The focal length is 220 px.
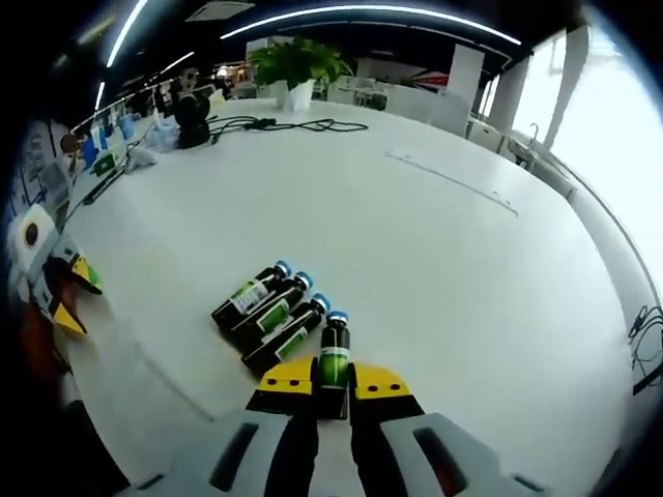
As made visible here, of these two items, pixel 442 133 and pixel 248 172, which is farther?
pixel 442 133

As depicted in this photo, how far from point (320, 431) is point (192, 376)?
91 mm

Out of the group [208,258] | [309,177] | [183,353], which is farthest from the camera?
[309,177]

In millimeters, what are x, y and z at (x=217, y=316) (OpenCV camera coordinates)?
(-84, 42, 126)

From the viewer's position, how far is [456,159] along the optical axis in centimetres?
45.5

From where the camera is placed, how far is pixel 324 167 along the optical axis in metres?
0.320

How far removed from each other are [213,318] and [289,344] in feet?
0.189

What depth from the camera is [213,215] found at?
0.712 ft

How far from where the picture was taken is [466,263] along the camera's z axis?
0.670 feet

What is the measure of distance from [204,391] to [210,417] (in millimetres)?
18

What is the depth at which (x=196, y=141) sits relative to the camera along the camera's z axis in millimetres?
384

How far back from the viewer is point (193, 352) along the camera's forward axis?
116mm

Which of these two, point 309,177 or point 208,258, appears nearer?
point 208,258

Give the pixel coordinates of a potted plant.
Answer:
[295,67]

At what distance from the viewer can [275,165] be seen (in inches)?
12.37

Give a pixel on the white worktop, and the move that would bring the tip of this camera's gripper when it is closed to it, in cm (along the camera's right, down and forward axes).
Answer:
(414, 238), offset (6.5, -7.2, 9.4)

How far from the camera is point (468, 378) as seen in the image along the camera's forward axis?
122 millimetres

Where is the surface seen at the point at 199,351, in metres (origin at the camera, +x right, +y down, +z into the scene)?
(-0.099, 0.068, 0.118)

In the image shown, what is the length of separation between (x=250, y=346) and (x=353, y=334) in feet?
0.229
